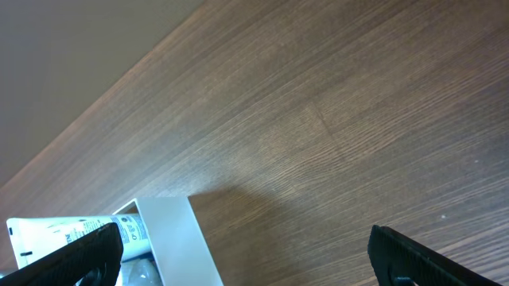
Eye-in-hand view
Side offset from my fingertips to the tube? In centimetres, please. A rough figure will do. Positive means right.
-20
How far in the gripper's pointing direction does the tube lie beyond the fingertips? In centimetres, please. A rough figure will do.
11
